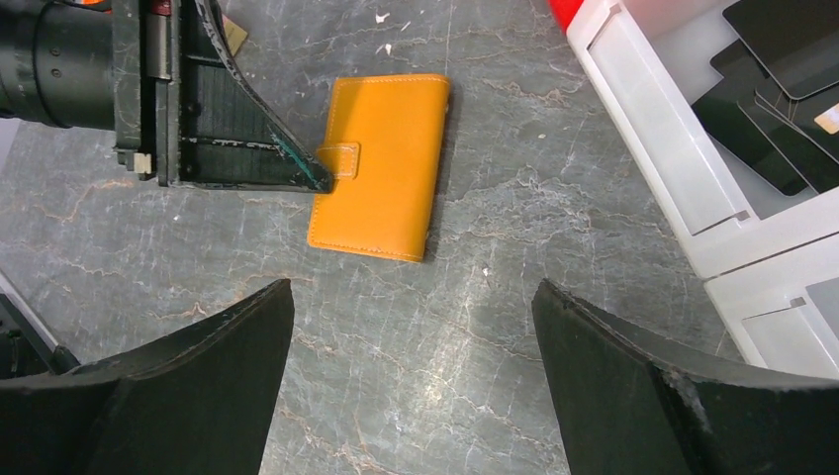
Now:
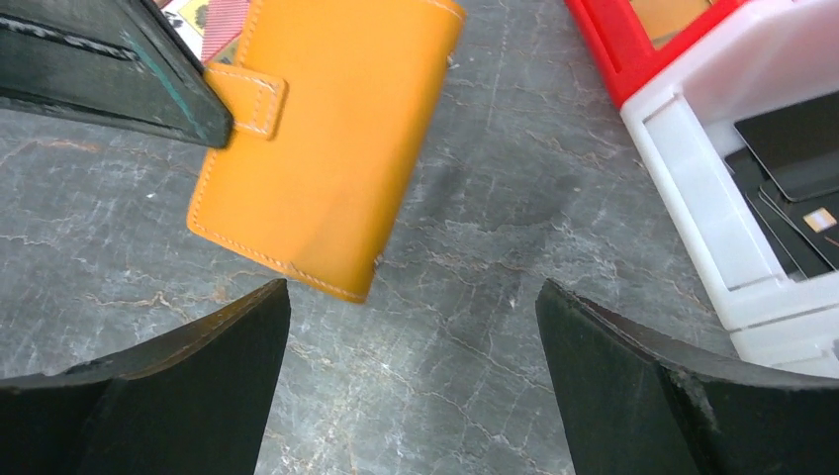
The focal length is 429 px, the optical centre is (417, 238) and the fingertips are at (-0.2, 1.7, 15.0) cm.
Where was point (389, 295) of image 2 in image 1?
[372, 280]
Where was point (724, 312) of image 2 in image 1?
[692, 259]
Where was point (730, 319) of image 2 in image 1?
[699, 267]
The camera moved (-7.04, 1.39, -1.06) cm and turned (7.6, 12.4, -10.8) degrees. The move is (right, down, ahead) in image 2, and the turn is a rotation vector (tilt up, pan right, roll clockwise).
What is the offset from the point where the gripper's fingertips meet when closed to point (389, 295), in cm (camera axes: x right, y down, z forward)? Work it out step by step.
In image 1: (372, 280)
Lens distortion: small
Corrected for the turn = (372, 280) rotated by (-7.6, -12.4, 10.8) degrees = (259, 323)
Disparity in x = 259 − 389 = -130 px
Pixels from centre = 259 − 417 = -158 px
Depth = (focal length × move right − pixels from centre × move ahead) / disparity = (429 × (-7.04) − (-158) × (-1.06)) / (-130) = (-3020.16 − 167.48) / (-130) = -3187.64 / (-130) = 24.5 cm
Right of the camera = (x − centre x) × depth / focal length = (389 − 417) × 24.5 / 429 = -1.6 cm
Down from the camera = (y − centre y) × depth / focal length = (295 − 238) × 24.5 / 429 = 3.3 cm
From the fingertips = (right, down, depth) − fingertips = (-1.6, 3.3, 24.5) − (-0.2, 1.7, 15.0) = (-1.4, 1.6, 9.5) cm
Between the fingers? no
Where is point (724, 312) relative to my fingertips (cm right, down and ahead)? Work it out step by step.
In image 1: (692, 259)
Lens distortion: small
Corrected for the turn = (692, 259) rotated by (-7.6, -12.4, 10.8) degrees = (567, 351)
Disparity in x = 567 − 724 = -157 px
Pixels from centre = 567 − 417 = 150 px
Depth = (focal length × move right − pixels from centre × move ahead) / disparity = (429 × (-7.04) − 150 × (-1.06)) / (-157) = (-3020.16 − (-159)) / (-157) = -2861.16 / (-157) = 18.2 cm
Right of the camera ≈ 13.2 cm
Down from the camera ≈ 3.1 cm
From the fingertips = (right, down, depth) − fingertips = (13.2, 3.1, 18.2) − (-0.2, 1.7, 15.0) = (13.4, 1.4, 3.2) cm
Between the fingers? no
